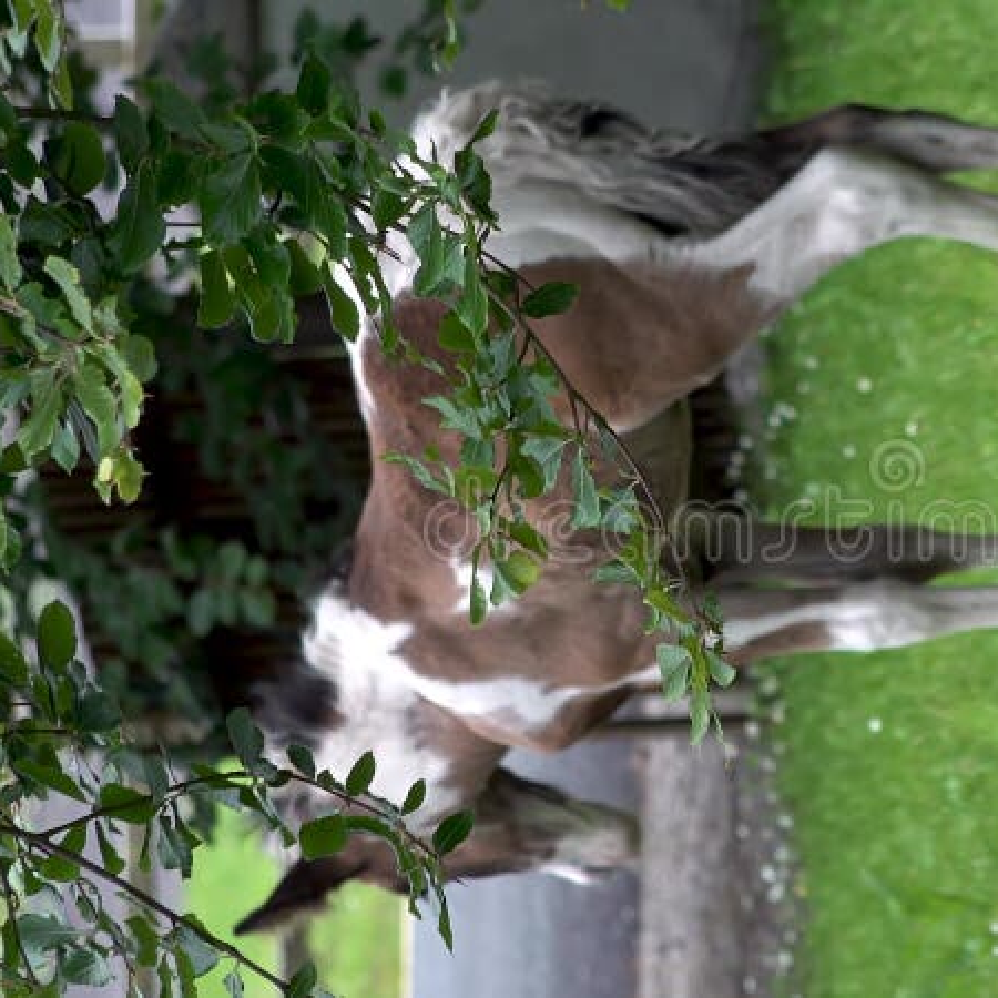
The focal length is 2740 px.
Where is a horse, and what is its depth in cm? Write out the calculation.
Location: (637, 371)
Opposite edges: (251, 930), (923, 111)
Size in pixels = sqrt((923 - 251)^2 + (930 - 111)^2) = 1059 px
Real size: about 130.0 cm
Distance from the camera = focal length * real size / size in pixels = 2740 * 130.0 / 1059 = 336.4 cm
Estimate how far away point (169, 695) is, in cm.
410.6
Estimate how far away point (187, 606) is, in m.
4.125
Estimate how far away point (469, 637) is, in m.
3.406
